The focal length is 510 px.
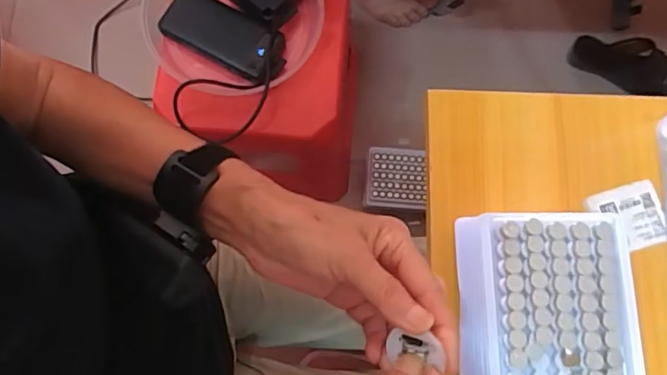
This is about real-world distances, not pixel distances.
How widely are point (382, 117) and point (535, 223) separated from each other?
674mm

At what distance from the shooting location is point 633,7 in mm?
952

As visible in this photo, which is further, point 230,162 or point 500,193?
point 500,193

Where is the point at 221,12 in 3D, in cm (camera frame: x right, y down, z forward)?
(-14.4, -22.4, 64.5)

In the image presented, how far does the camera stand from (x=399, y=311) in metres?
0.27

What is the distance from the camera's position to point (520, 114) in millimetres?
423

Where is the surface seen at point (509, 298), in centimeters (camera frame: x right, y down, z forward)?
(11.3, 7.1, 33.7)

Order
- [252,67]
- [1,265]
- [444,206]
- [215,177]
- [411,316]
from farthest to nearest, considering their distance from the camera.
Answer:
[252,67] → [444,206] → [215,177] → [411,316] → [1,265]

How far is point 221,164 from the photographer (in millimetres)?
307

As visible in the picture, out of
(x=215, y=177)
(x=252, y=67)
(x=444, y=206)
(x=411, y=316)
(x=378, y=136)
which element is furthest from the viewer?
(x=378, y=136)

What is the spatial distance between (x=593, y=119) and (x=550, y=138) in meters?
0.04

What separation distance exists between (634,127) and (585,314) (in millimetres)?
182

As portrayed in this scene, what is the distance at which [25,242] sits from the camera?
0.23 metres

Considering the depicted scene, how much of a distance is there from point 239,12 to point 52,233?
0.47 meters

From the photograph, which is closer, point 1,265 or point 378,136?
point 1,265

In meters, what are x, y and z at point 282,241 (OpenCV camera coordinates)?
(-0.028, 0.029, 0.278)

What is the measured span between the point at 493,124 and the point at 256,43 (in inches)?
13.33

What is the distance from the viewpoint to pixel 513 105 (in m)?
0.42

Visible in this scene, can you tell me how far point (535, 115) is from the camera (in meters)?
0.42

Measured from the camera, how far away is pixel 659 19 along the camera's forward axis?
37.54 inches

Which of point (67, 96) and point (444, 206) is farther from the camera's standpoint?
point (444, 206)

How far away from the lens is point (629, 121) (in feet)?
1.41

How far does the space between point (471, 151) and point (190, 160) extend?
0.23m
